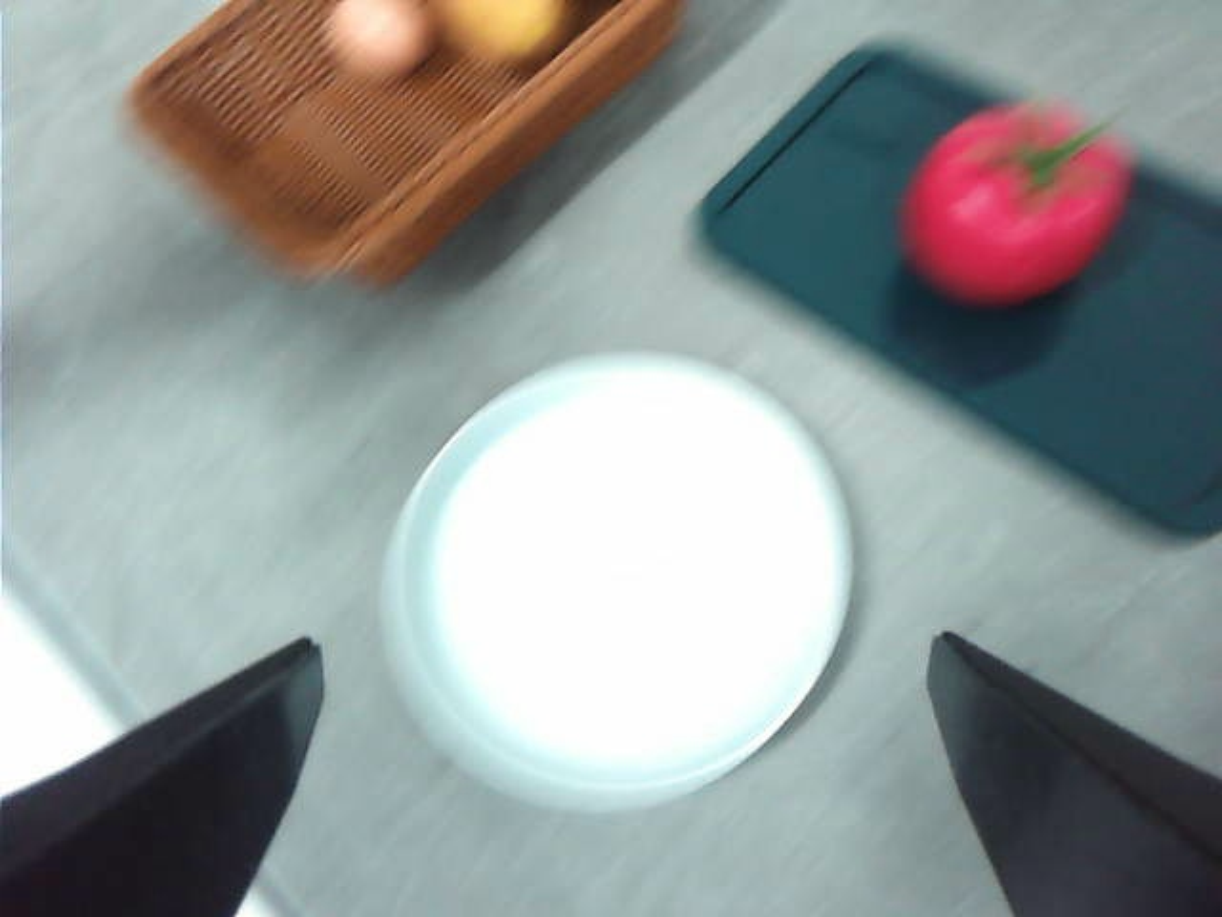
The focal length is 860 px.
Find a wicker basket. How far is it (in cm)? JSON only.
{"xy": [346, 172], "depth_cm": 47.5}
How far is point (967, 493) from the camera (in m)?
0.357
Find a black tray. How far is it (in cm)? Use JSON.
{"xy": [1100, 373], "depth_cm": 36.3}
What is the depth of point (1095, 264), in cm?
38.4
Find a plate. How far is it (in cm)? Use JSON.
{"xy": [617, 583], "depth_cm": 36.2}
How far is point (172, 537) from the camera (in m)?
0.409
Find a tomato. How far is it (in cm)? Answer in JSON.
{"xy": [1016, 199], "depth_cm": 33.4}
